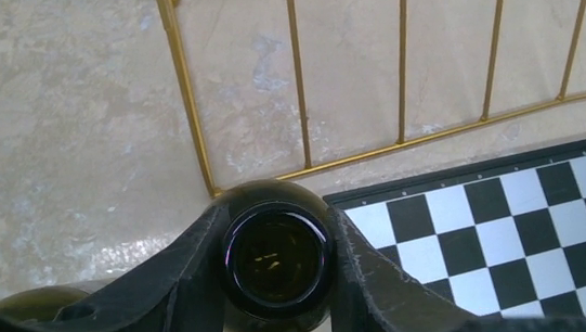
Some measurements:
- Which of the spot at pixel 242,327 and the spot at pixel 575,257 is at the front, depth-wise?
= spot at pixel 242,327
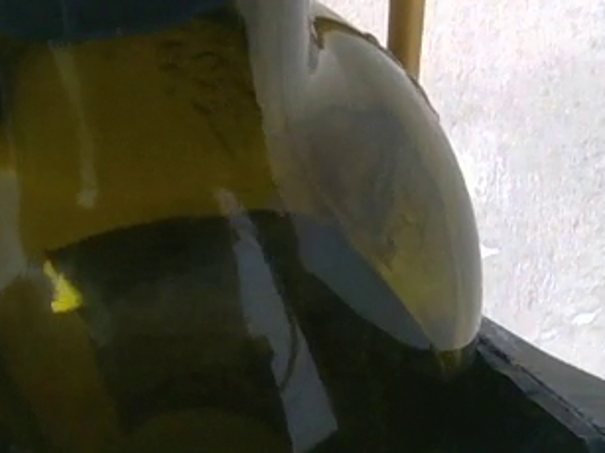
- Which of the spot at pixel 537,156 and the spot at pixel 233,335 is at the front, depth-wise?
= spot at pixel 233,335
